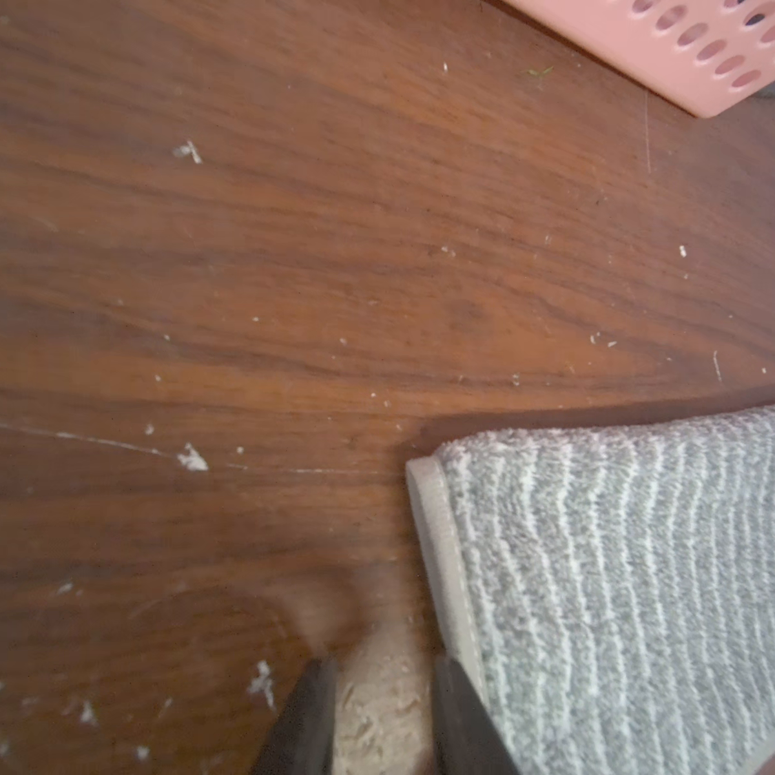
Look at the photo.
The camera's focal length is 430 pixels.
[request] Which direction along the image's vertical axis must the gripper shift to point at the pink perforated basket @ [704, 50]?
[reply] up
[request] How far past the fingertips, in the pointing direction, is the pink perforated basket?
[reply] 146 mm
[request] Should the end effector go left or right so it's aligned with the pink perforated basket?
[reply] right
